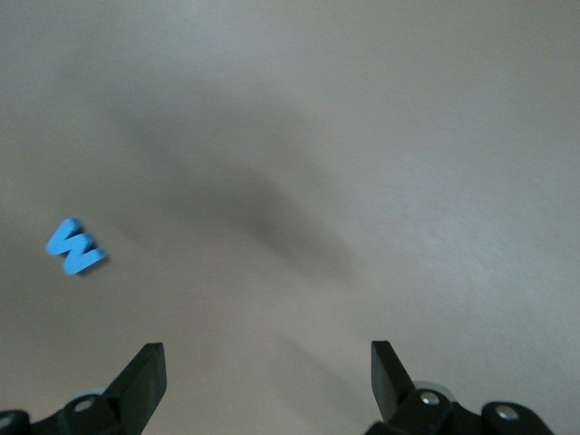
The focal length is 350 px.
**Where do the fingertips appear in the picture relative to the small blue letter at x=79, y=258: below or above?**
Below.

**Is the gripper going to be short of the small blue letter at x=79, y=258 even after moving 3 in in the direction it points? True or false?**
True.

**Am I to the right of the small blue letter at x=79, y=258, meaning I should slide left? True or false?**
True.

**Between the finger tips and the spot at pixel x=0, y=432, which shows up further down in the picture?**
The spot at pixel x=0, y=432.

